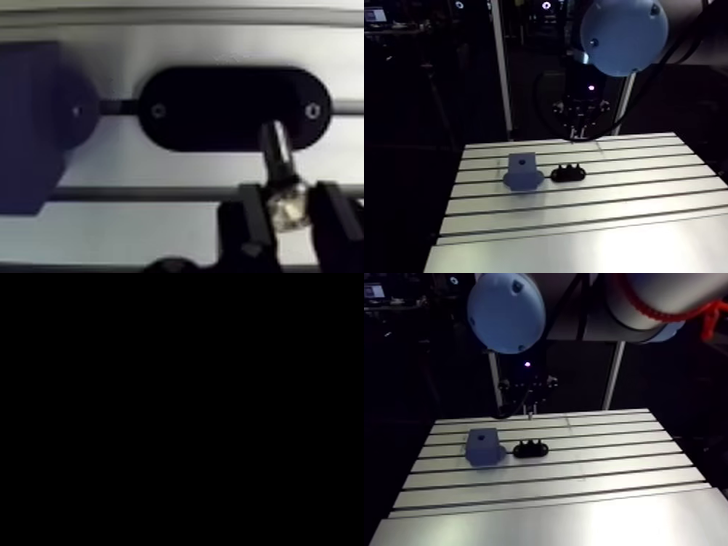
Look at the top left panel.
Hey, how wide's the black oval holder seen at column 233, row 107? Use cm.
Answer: 4.5 cm
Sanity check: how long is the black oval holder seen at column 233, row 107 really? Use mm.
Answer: 117 mm
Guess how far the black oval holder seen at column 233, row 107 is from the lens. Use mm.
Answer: 313 mm
